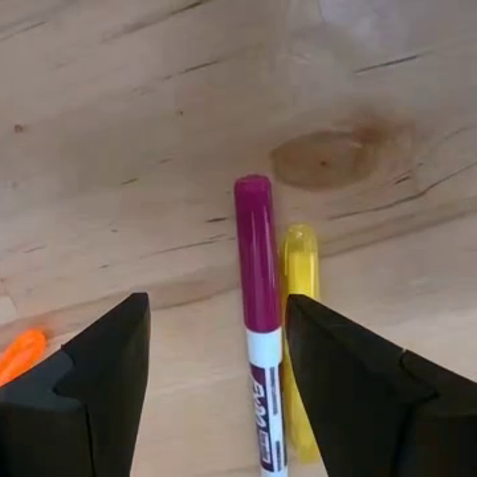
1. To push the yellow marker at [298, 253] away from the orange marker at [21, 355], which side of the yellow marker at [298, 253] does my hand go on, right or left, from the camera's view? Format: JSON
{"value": "left"}
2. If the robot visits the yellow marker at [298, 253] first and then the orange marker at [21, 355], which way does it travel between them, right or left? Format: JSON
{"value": "left"}
